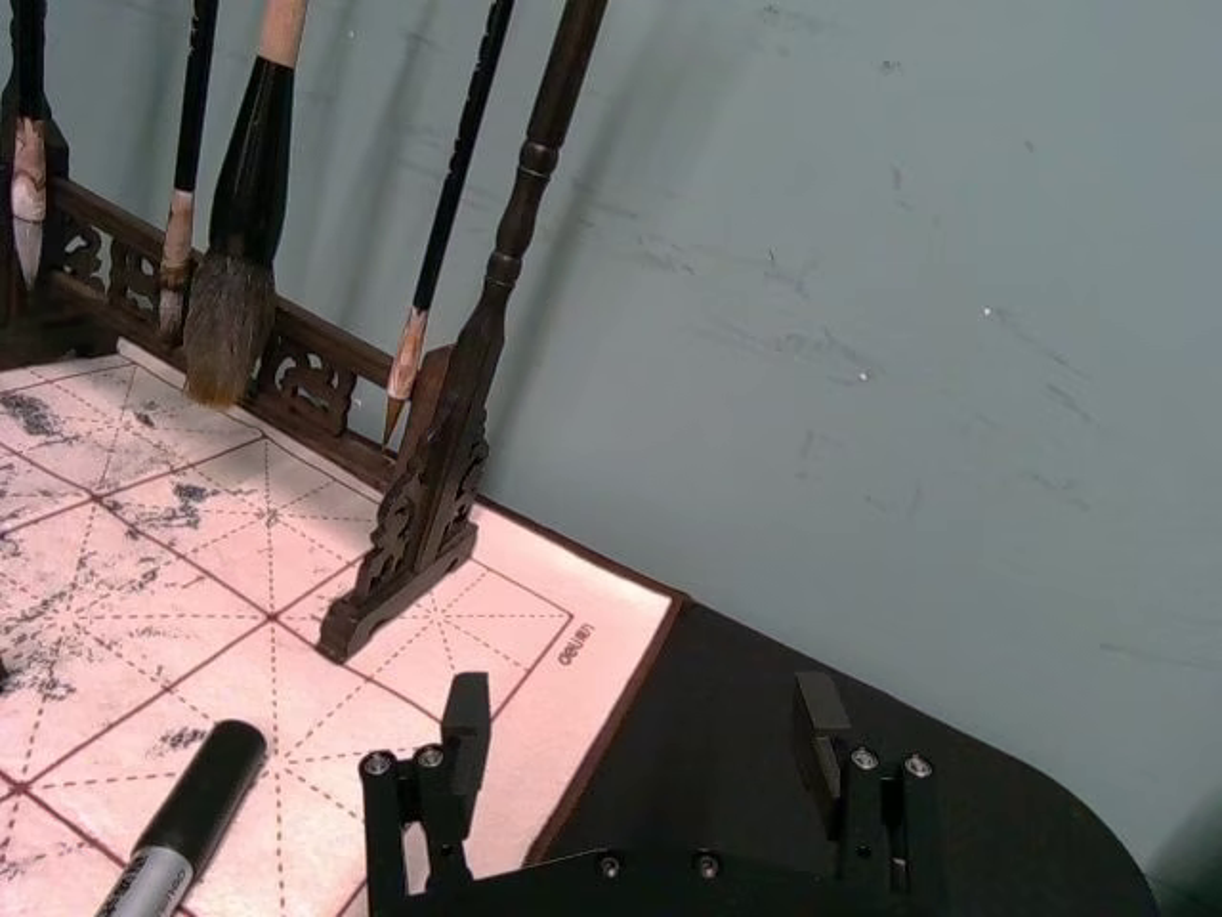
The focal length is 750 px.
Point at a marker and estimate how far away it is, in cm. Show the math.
Location: (172, 854)
Opposite edges: (159, 812), (216, 846)
Size in the image = sqrt((216 - 159)**2 + (846 - 812)**2) = 66 px
Real size ~ 1.9 cm
Depth = focal length * real size / size in the image = 750 * 1.9 / 66 = 21.6 cm
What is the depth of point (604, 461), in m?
0.417
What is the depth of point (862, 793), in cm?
13.0
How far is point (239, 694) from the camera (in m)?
0.270
